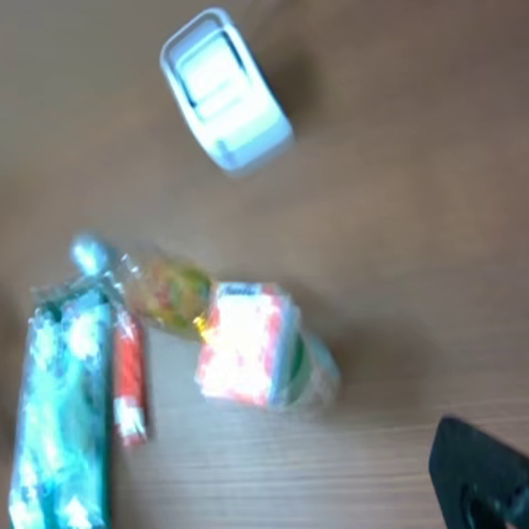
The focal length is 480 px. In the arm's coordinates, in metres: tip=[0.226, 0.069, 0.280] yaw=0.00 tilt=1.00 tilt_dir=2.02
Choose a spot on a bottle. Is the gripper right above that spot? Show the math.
Bottle: at (162, 287)
Where the gripper would land: (452, 471)
Offset right in the picture ≈ -0.182 m
Offset up in the picture ≈ 0.142 m
Picture right, in the arm's axes = (cos(yaw), sin(yaw)) = (cos(0.00), sin(0.00)) = (1.000, 0.000)
Picture up, in the arm's axes = (-sin(yaw), cos(yaw)) = (0.000, 1.000)
Move = offset right × picture right + offset up × picture up = -0.182 × (1.000, 0.000) + 0.142 × (0.000, 1.000) = (-0.182, 0.142) m
New position = tip + move = (0.226, 0.069) + (-0.182, 0.142) = (0.044, 0.211) m
Length of the move = √((-0.182)² + 0.142²) = 0.231 m
Lined up (within 0.02 m)? 0.231 ≥ 0.02, so no
